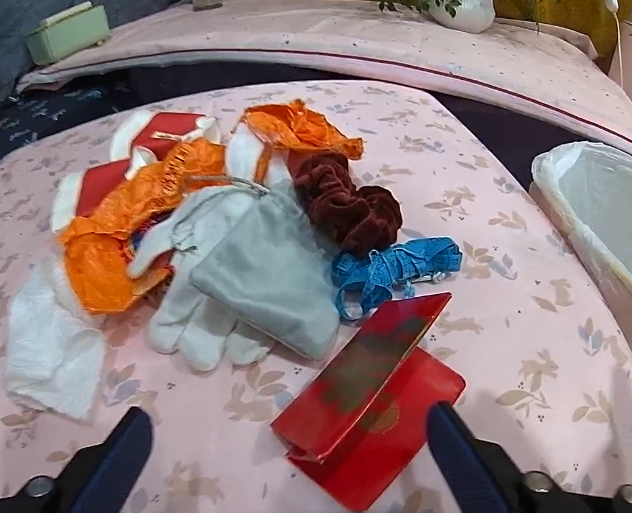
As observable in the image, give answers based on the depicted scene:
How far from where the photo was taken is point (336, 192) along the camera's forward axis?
21.0 centimetres

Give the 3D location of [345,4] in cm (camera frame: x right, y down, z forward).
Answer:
(9.5, -70.8, 87.6)

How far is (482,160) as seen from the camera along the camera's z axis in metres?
0.331

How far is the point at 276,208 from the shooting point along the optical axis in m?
0.214

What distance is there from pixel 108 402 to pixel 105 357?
30 mm

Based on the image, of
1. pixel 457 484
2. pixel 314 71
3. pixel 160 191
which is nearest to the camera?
pixel 457 484

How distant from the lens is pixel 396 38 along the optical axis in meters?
0.568

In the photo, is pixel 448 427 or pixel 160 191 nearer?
pixel 448 427

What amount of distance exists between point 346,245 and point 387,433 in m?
0.101

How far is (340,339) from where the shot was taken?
0.199 meters

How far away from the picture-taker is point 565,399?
0.168 meters

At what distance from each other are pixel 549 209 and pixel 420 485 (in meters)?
0.250

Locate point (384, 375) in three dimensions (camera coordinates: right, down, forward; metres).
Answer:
(0.026, 0.044, 0.134)

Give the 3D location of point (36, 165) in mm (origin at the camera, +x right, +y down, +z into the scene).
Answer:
(-356, -132, 379)

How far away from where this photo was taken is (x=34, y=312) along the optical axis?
0.183 m

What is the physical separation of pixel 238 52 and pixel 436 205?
427 mm

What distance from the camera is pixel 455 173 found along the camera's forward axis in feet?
1.032

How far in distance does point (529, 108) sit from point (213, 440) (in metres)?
0.530

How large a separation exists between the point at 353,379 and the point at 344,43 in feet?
1.638

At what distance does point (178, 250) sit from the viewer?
8.06 inches

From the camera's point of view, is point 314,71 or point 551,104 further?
point 314,71

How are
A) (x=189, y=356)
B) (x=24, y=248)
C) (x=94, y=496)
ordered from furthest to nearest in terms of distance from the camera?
(x=24, y=248) → (x=189, y=356) → (x=94, y=496)

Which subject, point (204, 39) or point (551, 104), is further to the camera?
point (204, 39)
